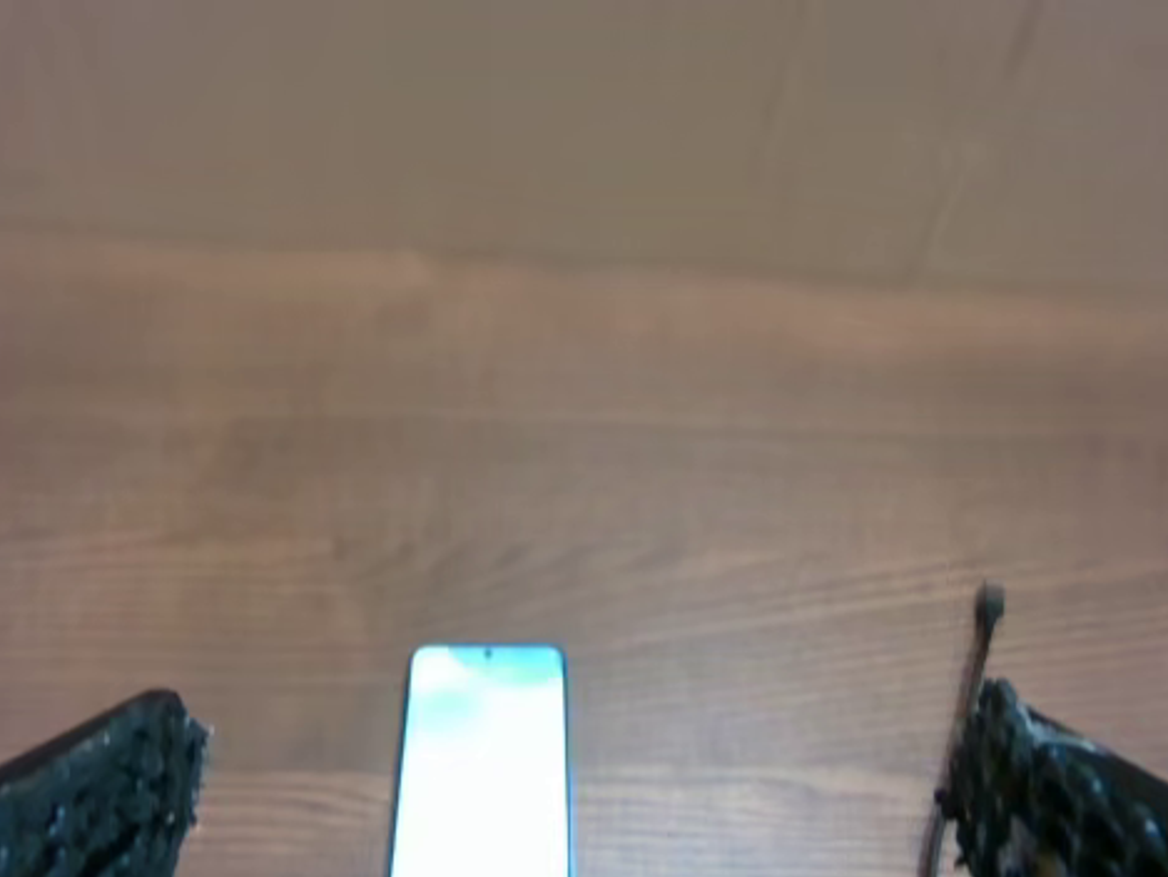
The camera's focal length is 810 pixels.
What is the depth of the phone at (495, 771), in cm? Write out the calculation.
Physical size ≈ 7.4 cm
Opposite edges: (399, 771), (569, 771)
Size in pixels = 569 − 399 = 170 px
Depth = focal length × physical size / size in pixels = 810 × 7.4 / 170 = 35.3 cm
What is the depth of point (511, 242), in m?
0.599
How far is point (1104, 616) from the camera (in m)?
0.449
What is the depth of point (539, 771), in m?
0.359
